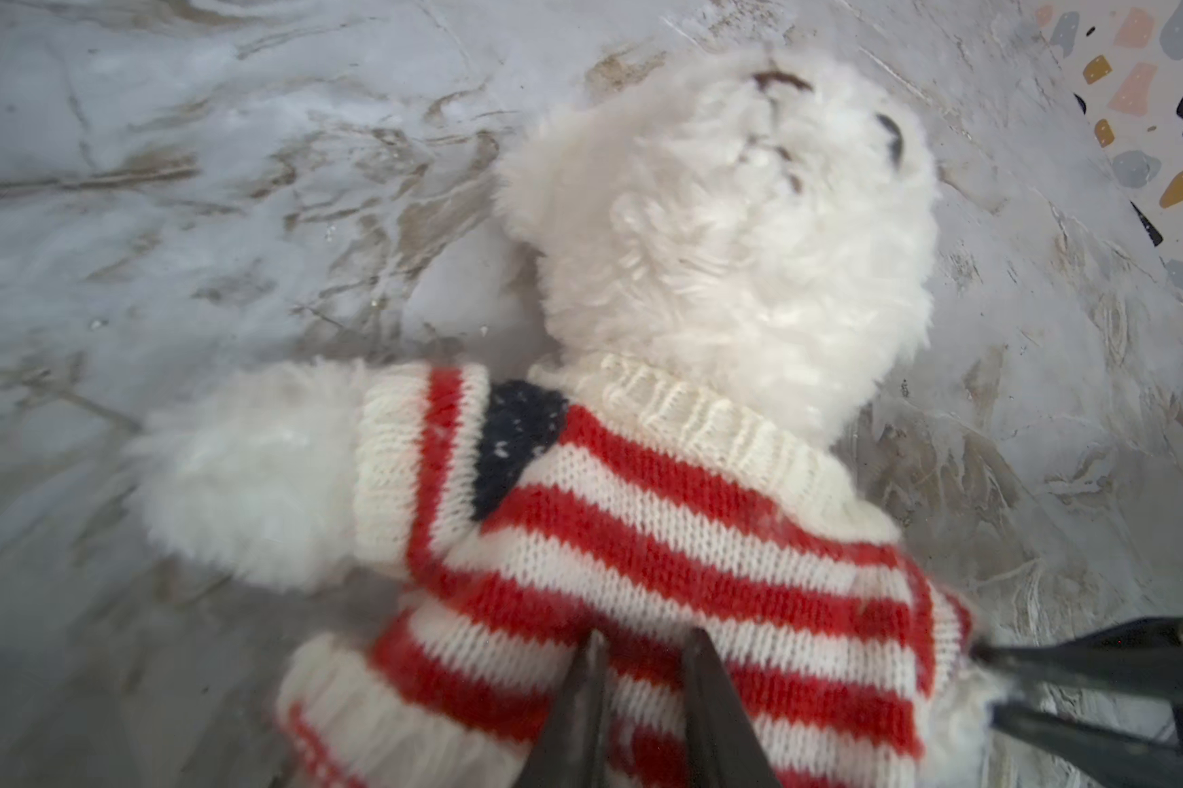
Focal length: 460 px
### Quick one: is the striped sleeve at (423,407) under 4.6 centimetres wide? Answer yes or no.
Yes

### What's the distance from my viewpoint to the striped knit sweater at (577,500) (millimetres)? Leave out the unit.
91

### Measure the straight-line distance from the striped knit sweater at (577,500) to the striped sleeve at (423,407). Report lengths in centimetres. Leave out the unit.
4

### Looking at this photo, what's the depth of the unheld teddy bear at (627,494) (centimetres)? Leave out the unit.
9

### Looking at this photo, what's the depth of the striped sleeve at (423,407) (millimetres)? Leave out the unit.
97

